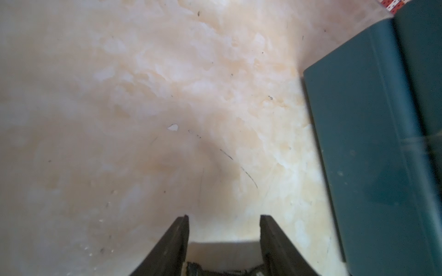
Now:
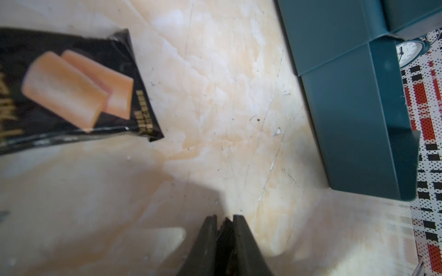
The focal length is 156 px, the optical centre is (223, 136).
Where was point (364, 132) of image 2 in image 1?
out of view
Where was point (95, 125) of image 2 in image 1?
out of view
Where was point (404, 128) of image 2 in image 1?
out of view
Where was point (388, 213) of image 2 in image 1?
out of view
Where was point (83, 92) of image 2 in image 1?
out of view
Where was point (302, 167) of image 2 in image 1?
out of view
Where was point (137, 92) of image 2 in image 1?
out of view
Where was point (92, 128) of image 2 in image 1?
out of view
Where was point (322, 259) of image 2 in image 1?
out of view
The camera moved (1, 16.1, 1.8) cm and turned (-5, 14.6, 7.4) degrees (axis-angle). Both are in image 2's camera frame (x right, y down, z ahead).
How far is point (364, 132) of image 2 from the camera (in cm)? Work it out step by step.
In image 1: out of view, so can't triangulate
Depth by eye: about 14.9 cm
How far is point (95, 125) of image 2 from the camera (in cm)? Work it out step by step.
In image 1: out of view, so can't triangulate
Depth by eye: about 5.9 cm
